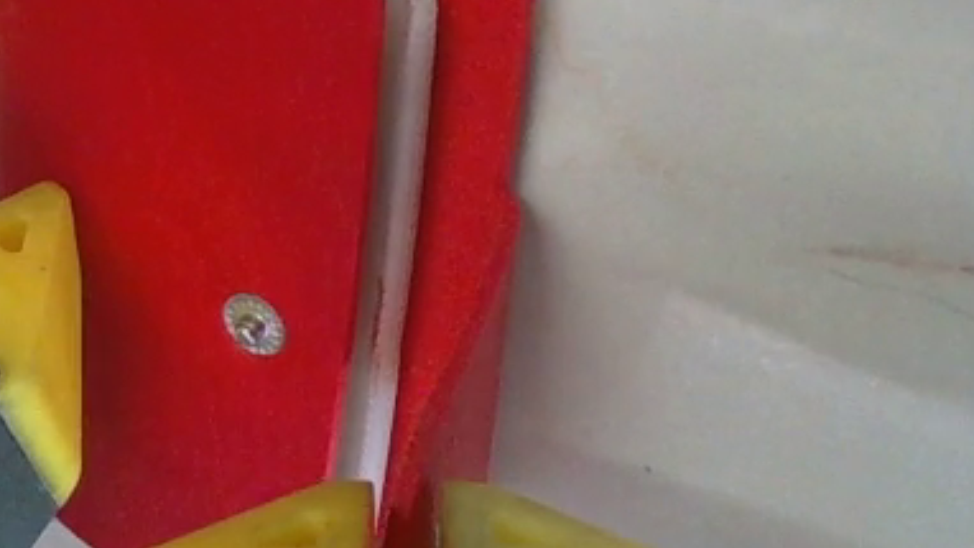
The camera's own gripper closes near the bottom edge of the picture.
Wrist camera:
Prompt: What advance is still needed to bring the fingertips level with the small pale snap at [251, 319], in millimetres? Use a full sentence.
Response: Moving straight along its axis, the tool tip reaches the level of the small pale snap at [251, 319] after 39 mm.

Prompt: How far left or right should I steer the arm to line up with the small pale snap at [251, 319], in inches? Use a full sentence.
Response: To line the gripper up with the small pale snap at [251, 319], it needs to move 0.8 in left.

